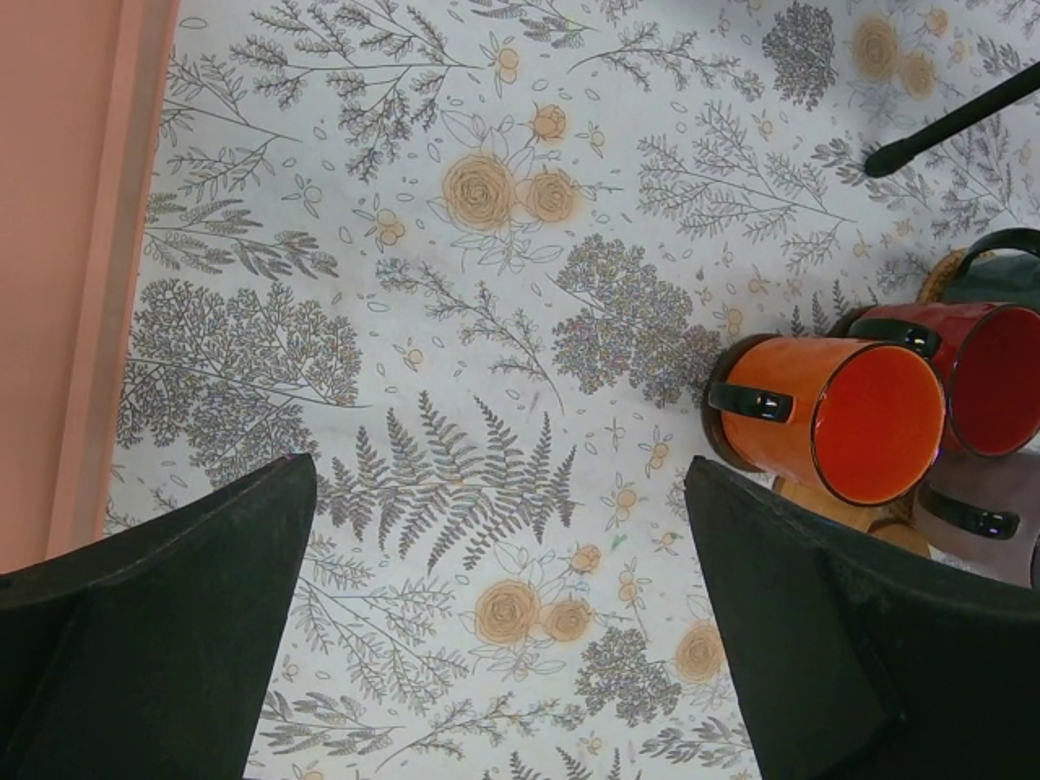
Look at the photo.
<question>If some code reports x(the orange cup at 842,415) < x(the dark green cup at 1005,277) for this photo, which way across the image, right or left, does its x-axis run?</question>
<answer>right</answer>
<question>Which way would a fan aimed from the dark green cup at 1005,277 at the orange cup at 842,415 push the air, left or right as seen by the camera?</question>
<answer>left</answer>
